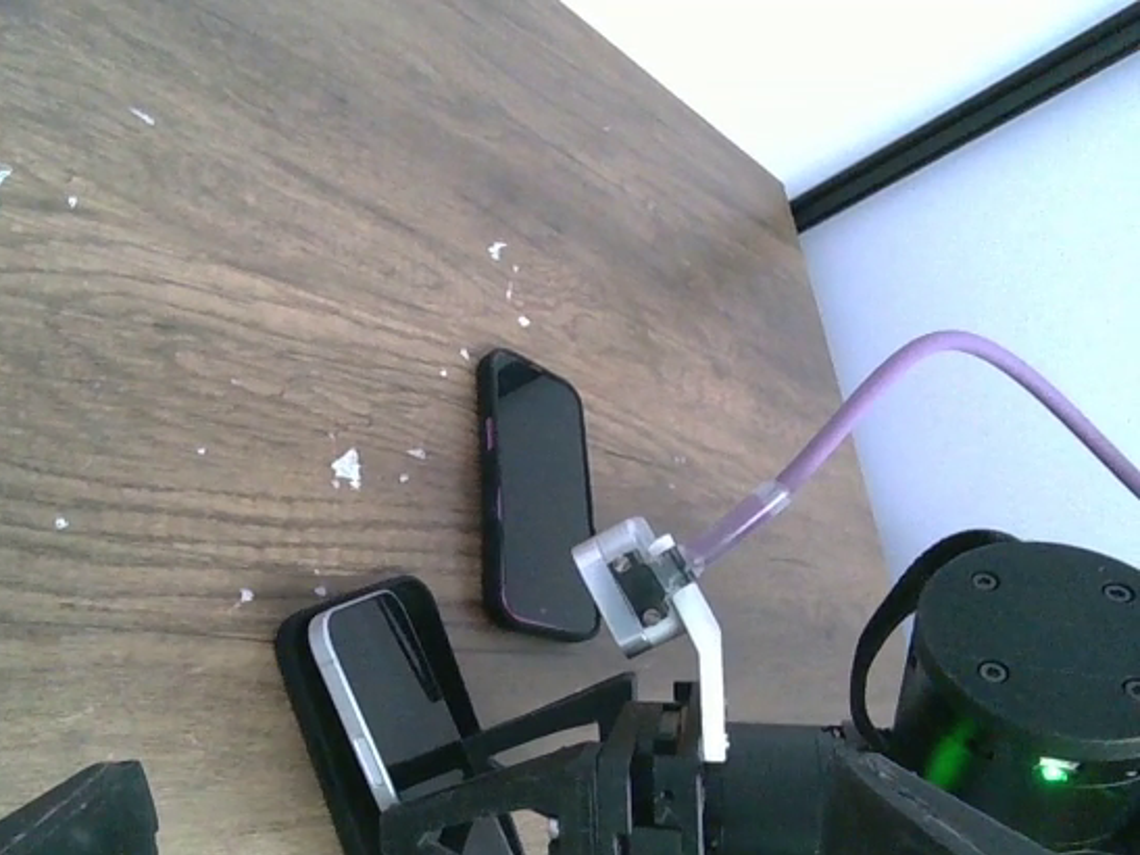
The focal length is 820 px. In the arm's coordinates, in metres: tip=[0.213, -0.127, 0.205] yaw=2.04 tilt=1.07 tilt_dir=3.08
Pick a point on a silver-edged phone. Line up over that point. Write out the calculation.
Silver-edged phone: at (369, 751)
Spot straight below the gripper: (11, 850)
Error right in the picture ~ 0.101 m
Error up in the picture ~ 0.033 m
Picture right, in the arm's axes = (cos(yaw), sin(yaw)) = (cos(2.04), sin(2.04)) = (-0.452, 0.892)
Picture up, in the arm's axes = (-sin(yaw), cos(yaw)) = (-0.892, -0.452)
Move = error right * picture right + error up * picture up = 0.101 * (-0.452, 0.892) + 0.033 * (-0.892, -0.452) = (-0.075, 0.075) m
Target = tip + move = (0.213, -0.127) + (-0.075, 0.075) = (0.138, -0.052) m
Distance to move = sqrt((-0.075)**2 + 0.075**2) = 0.106 m
Lined up before moving (within 0.02 m)? 0.106 >= 0.02, so no
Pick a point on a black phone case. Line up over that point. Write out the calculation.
Black phone case: at (355, 814)
Spot straight below the gripper: (11, 850)
Error right in the picture ~ 0.109 m
Error up in the picture ~ 0.014 m
Picture right, in the arm's axes = (cos(yaw), sin(yaw)) = (cos(2.04), sin(2.04)) = (-0.452, 0.892)
Picture up, in the arm's axes = (-sin(yaw), cos(yaw)) = (-0.892, -0.452)
Move = error right * picture right + error up * picture up = 0.109 * (-0.452, 0.892) + 0.014 * (-0.892, -0.452) = (-0.062, 0.091) m
Target = tip + move = (0.213, -0.127) + (-0.062, 0.091) = (0.151, -0.036) m
Distance to move = sqrt((-0.062)**2 + 0.091**2) = 0.110 m
Lined up before moving (within 0.02 m)? 0.110 >= 0.02, so no
